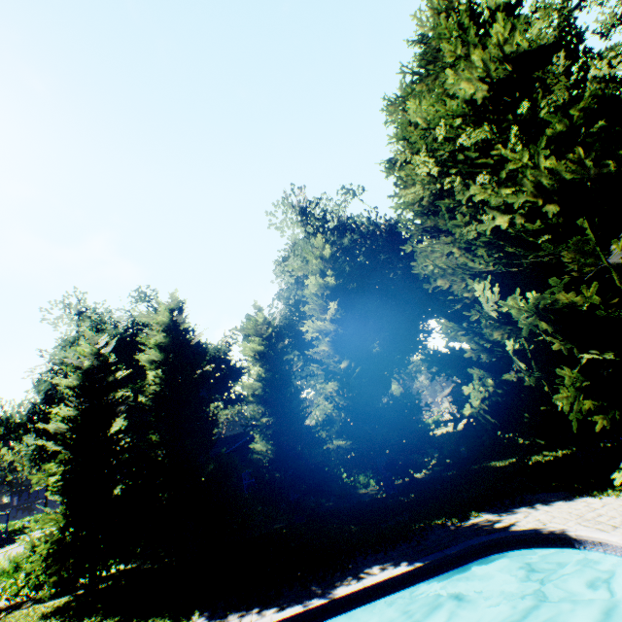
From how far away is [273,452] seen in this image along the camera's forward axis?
17.5 m

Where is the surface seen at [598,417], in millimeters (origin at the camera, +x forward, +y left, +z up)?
(9961, -9198, -3409)

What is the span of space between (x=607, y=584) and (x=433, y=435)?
9179mm

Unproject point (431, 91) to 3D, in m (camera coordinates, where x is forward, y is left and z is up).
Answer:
(17.95, -6.98, 12.65)

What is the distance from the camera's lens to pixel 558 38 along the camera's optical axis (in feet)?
38.5

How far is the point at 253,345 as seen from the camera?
1786cm

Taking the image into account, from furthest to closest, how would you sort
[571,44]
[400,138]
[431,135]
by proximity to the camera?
1. [400,138]
2. [431,135]
3. [571,44]

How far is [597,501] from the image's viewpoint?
9656mm

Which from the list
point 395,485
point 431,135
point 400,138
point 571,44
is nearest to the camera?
point 571,44

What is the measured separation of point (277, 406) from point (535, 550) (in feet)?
39.9

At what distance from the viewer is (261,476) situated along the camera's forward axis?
1514 centimetres

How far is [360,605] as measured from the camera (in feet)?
26.6

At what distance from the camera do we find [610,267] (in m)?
9.84

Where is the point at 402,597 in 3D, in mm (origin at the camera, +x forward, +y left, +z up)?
(8312, -2455, -7650)

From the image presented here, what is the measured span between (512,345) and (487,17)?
52.0 ft

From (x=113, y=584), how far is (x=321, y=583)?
11.3 metres

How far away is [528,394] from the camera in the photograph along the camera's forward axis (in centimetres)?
1333

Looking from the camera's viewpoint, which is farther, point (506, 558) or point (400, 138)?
point (400, 138)

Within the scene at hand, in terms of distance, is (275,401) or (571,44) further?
(275,401)

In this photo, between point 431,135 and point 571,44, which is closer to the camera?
point 571,44

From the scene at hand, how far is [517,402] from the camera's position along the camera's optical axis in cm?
1362

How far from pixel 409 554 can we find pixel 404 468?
6623 millimetres

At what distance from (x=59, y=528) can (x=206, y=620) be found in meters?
11.3
